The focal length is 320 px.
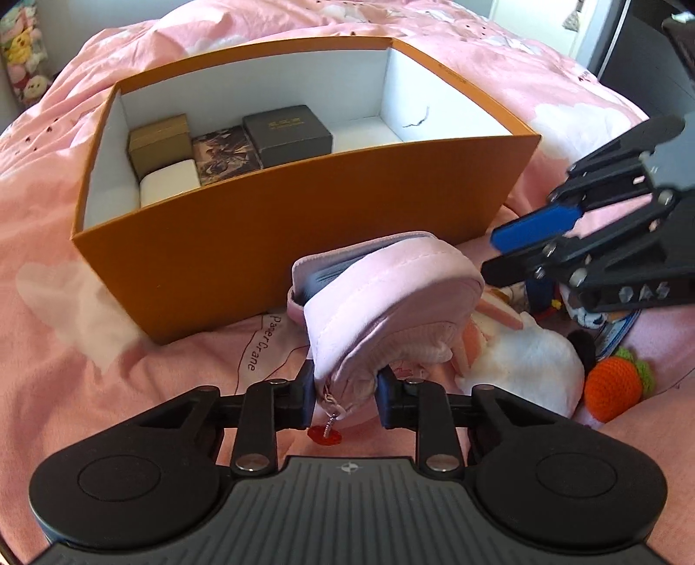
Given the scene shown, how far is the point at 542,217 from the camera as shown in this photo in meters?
0.153

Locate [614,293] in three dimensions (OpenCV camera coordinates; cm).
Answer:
(9.8, 0.1, 9.1)

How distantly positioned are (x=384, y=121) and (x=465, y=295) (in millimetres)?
320

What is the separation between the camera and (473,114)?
238 millimetres

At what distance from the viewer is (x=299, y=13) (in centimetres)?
47.5

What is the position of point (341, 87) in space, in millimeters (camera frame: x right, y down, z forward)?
(-9, -225, 310)

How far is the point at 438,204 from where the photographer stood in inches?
7.90

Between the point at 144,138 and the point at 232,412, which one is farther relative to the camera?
the point at 144,138

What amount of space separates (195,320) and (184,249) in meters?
0.064

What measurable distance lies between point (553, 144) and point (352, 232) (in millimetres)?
245

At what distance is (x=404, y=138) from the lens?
0.340 metres

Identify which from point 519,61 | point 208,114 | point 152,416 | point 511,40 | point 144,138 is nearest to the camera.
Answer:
point 152,416

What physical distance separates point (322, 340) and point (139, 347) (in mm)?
129

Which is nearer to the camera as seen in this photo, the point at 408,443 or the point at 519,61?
the point at 408,443

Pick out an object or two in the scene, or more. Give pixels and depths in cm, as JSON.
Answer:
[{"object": "soft pink zip pouch", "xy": [387, 304], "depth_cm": 10.3}, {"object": "open orange box", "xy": [303, 226], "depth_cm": 16.2}]

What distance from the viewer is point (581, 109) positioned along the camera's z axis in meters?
0.260

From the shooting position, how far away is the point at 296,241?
16.9 cm

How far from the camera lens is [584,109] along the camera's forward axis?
260 millimetres
